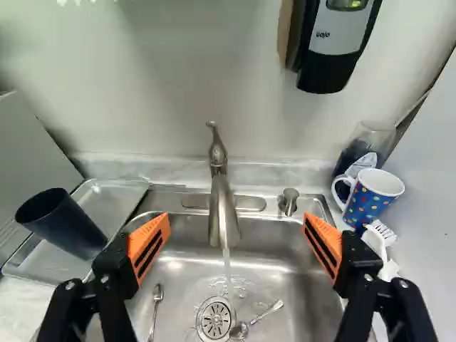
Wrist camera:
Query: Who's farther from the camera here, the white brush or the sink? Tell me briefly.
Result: the sink
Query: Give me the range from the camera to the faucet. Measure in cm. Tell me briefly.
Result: Approximately 26.5 cm.
